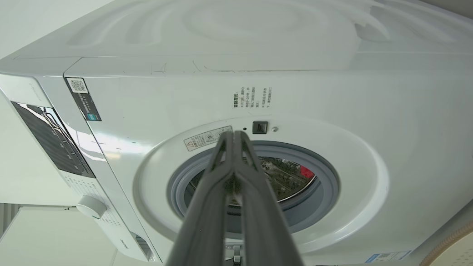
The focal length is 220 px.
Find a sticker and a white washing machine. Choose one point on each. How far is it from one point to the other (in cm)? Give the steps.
Sticker: at (253, 97), depth ≈ 27.7 cm
White washing machine: at (366, 85), depth ≈ 26.8 cm
Gap in the image plane ≈ 13.7 cm
Depth gap = 27.7 − 26.8 = 0.9 cm
Straight-line distance = √(gap in the image plane² + depth gap²) = √(13.7² + 0.9²) = 13.7 cm
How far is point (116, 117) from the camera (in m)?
0.299
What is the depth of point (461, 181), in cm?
39.3
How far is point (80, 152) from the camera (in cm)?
34.8
